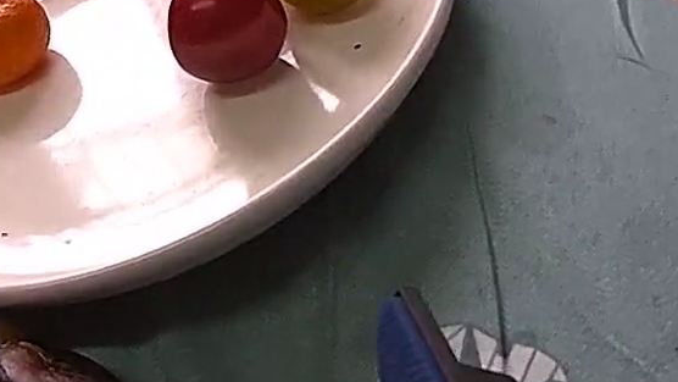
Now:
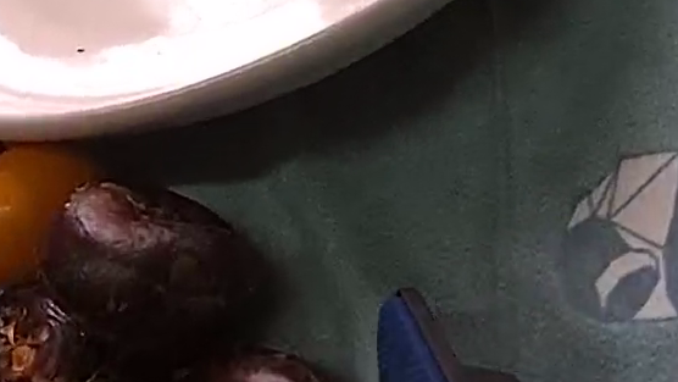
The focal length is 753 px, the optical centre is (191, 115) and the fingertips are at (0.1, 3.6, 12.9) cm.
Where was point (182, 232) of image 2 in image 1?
[80, 380]
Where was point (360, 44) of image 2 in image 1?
[226, 241]
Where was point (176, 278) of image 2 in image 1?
out of view
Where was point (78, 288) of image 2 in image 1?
out of view
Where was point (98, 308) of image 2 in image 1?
out of view
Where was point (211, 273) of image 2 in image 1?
out of view
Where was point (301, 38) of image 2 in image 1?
[181, 236]
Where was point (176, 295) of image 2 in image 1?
out of view
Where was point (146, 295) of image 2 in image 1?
out of view
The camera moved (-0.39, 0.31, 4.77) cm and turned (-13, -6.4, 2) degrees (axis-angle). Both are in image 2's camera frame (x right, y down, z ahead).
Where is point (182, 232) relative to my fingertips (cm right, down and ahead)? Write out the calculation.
Same point in image 1: (80, 380)
Lens distortion: too large to triangulate
Depth: about 13.0 cm
Right of the camera = (x - centre x) * depth / focal length = (182 - 191) * 13.0 / 753 = -0.2 cm
Down from the camera = (y - centre y) * depth / focal length = (232 - 115) * 13.0 / 753 = 2.0 cm
From the fingertips = (right, down, depth) - fingertips = (-0.2, 2.0, 13.0) - (0.1, 3.6, 12.9) = (-0.3, -1.6, 0.1) cm
Would the fingertips close on that exact spot? maybe
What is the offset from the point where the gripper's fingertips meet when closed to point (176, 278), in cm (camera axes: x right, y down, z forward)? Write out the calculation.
Same point in image 1: out of view, so can't triangulate
Depth: about 12.4 cm
Right of the camera = (x - centre x) * depth / focal length = (176 - 191) * 12.4 / 753 = -0.2 cm
Down from the camera = (y - centre y) * depth / focal length = (278 - 115) * 12.4 / 753 = 2.7 cm
From the fingertips = (right, down, depth) - fingertips = (-0.2, 2.7, 12.4) - (0.1, 3.6, 12.9) = (-0.3, -0.9, -0.5) cm
Would the fingertips close on that exact spot? maybe
